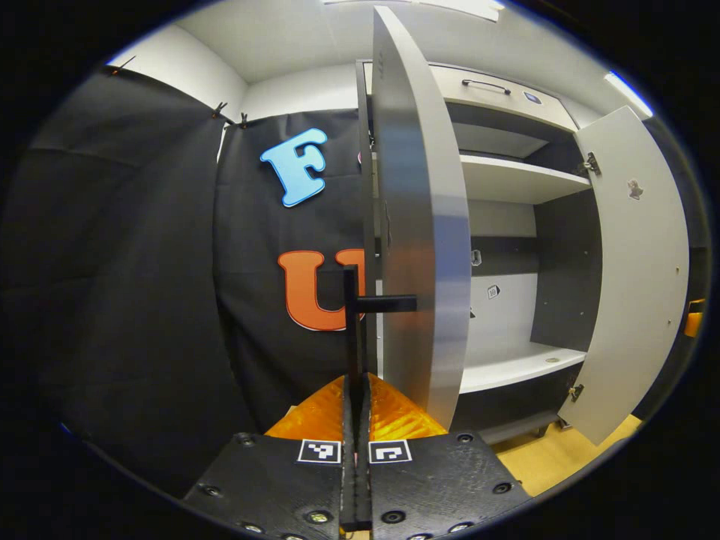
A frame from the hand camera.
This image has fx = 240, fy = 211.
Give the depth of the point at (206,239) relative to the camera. Approx. 0.63 meters.
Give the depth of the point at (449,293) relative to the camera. Approx. 0.11 meters.
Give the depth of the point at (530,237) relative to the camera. Approx. 0.51 meters.
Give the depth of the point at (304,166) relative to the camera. Approx. 0.69 meters.
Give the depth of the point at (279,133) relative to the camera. Approx. 0.69 meters.
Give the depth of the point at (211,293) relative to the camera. Approx. 0.64 meters.
